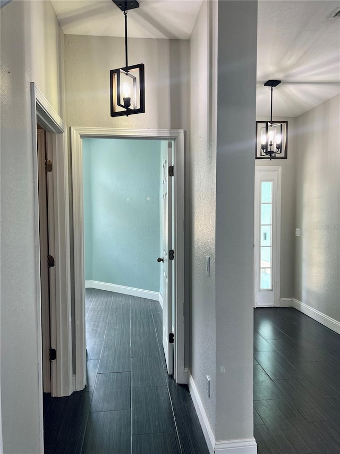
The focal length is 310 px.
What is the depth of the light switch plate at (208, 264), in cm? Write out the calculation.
Opposite edges: (208, 255), (208, 276)
True span ~ 12.6 cm
Span in the image = 276 - 255 = 21 px
Depth = focal length * true span / span in the image = 310 * 12.6 / 21 = 186.0 cm
